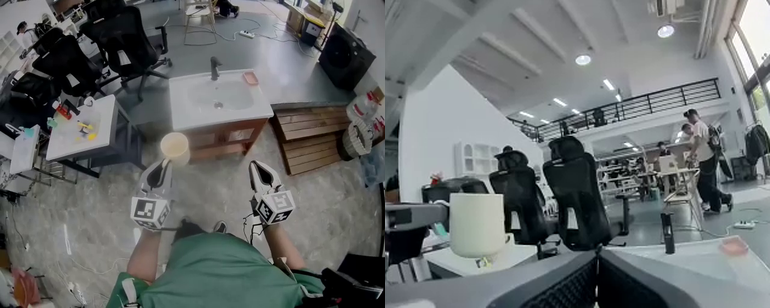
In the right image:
The Euclidean distance from pixel column 566, row 72 to the cup @ column 479, row 223 measures 8.16 meters.
The distance between the camera and the cup @ column 479, row 223 comes out to 0.25 meters.
In camera coordinates, pixel column 566, row 72 has a depth of 7.56 meters.
Pixel column 460, row 181 sits 2.04 meters from the camera.
The depth at pixel column 501, row 266 is 0.84 meters.
